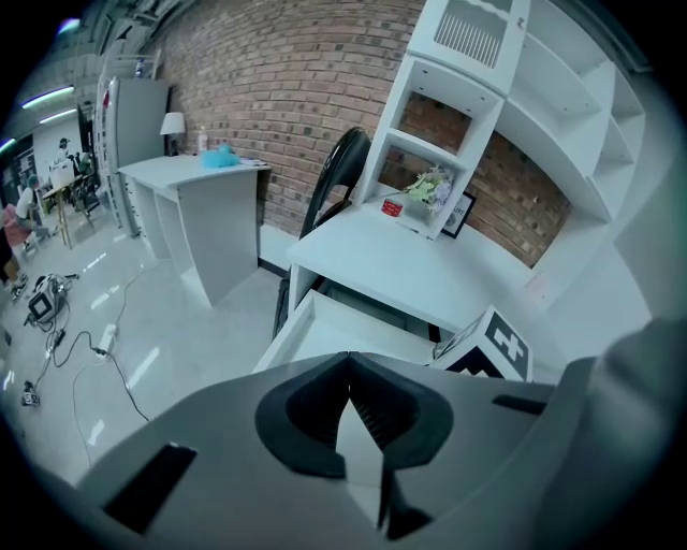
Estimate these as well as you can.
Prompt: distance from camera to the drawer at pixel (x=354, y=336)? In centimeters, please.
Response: About 37.8 centimeters.

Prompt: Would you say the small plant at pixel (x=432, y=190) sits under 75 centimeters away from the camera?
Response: Yes.

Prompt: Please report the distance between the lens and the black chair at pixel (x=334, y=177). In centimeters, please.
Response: Close to 30.8 centimeters.

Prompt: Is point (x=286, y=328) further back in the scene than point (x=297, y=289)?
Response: No.

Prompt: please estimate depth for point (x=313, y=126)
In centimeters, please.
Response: Depth: 62.6 centimeters.

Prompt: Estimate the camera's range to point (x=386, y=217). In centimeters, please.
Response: Somewhere near 48.7 centimeters.

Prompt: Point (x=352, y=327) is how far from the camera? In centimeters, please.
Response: Roughly 35.9 centimeters from the viewpoint.

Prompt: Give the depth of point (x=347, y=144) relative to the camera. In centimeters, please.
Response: Maybe 28.0 centimeters.

